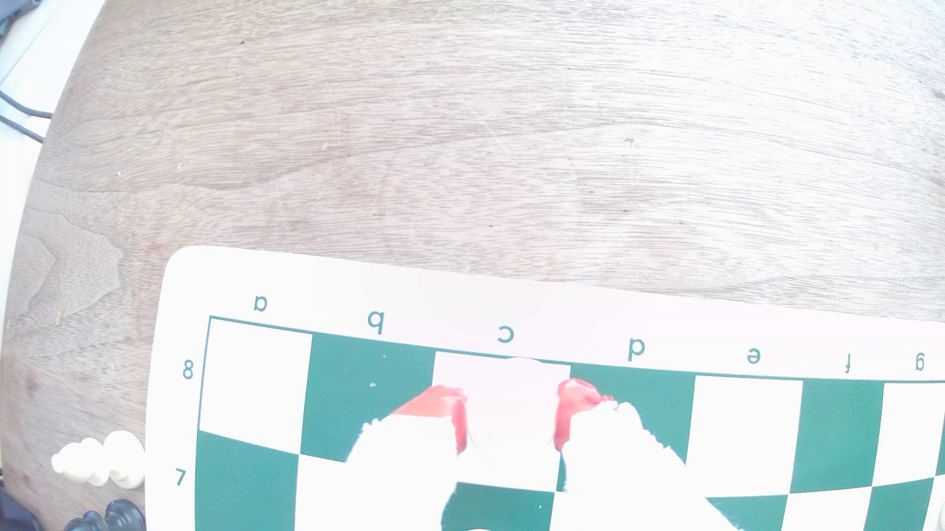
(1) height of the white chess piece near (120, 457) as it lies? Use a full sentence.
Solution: In this pose, the height of the white chess piece near (120, 457) is 4.2 cm.
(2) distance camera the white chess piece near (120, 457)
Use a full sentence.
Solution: From where the picture was taken, the white chess piece near (120, 457) is about 15.5 cm away.
